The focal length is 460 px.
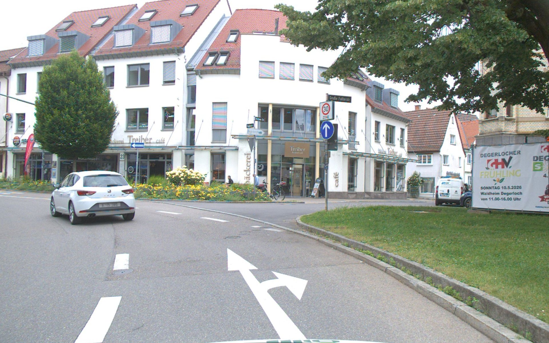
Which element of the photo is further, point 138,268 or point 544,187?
point 544,187

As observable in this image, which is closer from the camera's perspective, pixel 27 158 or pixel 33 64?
pixel 27 158

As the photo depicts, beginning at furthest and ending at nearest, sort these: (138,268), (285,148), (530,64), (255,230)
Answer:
(285,148)
(530,64)
(255,230)
(138,268)

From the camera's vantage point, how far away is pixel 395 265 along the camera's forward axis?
7133 mm

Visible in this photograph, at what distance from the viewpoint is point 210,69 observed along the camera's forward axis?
32.5 metres

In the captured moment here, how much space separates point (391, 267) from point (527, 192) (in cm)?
750

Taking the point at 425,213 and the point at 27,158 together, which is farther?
the point at 27,158

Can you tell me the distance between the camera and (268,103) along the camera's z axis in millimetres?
32387

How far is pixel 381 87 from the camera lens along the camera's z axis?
132 feet

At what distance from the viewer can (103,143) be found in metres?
30.9

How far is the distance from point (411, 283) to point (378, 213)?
7465mm

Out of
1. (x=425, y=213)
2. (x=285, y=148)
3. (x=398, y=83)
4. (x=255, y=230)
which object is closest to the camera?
(x=255, y=230)

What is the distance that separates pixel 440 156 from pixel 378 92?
12.9 m

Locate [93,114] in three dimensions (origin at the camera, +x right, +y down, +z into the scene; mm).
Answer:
(-11793, -3279, 29330)

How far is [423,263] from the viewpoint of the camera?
659 centimetres

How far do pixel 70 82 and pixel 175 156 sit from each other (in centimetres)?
839

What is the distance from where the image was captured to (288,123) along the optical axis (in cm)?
3816

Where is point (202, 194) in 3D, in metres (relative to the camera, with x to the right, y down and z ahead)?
(-3.79, 1.23, 22.81)

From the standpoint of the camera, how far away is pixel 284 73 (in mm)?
32530

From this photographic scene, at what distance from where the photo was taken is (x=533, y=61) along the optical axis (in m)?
17.4

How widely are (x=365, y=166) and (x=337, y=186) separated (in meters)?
5.09

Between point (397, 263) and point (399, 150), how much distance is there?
3690 cm

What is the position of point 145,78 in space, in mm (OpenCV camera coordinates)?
(-10794, -6932, 37347)
